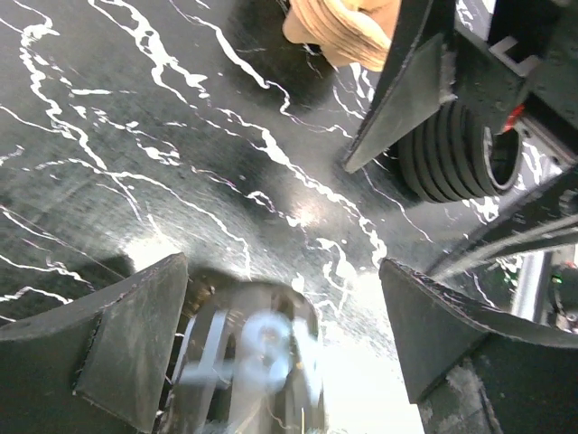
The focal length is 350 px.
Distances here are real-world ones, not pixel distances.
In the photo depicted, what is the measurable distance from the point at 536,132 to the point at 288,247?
0.161 metres

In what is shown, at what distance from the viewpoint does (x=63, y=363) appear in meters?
0.067

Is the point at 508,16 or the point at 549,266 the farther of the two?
the point at 549,266

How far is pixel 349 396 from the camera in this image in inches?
10.75

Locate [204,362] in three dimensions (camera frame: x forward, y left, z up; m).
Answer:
(0.154, 0.038, -0.062)

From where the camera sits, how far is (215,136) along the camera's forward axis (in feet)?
0.757

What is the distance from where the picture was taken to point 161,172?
20.9cm

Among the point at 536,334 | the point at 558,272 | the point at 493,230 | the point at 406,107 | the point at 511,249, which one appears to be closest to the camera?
the point at 536,334

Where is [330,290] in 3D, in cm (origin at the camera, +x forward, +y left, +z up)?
(27.1, -3.1, -5.4)

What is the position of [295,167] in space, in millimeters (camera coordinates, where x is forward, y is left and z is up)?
(265, -4, 39)

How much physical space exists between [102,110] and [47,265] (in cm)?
8.8

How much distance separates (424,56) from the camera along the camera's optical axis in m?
0.166

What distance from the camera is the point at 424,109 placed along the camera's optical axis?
0.672 feet

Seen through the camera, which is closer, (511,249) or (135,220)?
(511,249)

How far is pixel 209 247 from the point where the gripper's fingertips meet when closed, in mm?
87

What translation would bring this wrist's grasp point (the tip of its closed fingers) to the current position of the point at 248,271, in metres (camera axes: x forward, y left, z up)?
(0.086, 0.026, -0.015)

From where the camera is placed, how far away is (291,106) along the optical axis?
0.876 feet

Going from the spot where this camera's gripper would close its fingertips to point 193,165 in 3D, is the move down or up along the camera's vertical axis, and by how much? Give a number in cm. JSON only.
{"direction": "up", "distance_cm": 5.3}

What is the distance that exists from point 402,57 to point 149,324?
158mm

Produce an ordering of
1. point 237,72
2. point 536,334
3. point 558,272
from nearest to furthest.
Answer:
point 536,334 → point 237,72 → point 558,272

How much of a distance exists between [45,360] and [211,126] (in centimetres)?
18.9

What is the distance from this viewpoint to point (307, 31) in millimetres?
250

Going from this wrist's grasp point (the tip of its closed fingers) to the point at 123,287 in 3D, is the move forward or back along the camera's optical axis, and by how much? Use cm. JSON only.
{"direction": "back", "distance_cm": 4.7}

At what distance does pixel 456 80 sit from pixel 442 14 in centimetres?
5.2

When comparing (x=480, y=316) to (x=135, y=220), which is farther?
(x=135, y=220)

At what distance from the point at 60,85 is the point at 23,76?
0.051 ft

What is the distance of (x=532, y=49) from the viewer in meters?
0.151
